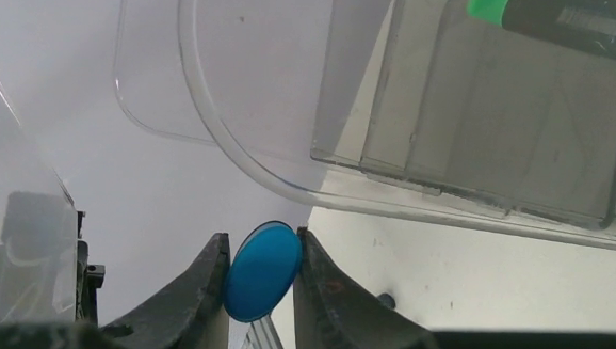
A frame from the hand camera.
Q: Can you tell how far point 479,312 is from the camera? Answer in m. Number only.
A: 0.41
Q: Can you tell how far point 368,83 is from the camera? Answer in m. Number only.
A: 0.39
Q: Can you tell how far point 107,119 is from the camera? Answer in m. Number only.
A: 0.58
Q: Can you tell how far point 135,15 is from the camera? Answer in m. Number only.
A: 0.54
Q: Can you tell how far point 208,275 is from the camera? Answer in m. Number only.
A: 0.10
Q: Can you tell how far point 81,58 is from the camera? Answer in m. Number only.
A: 0.53
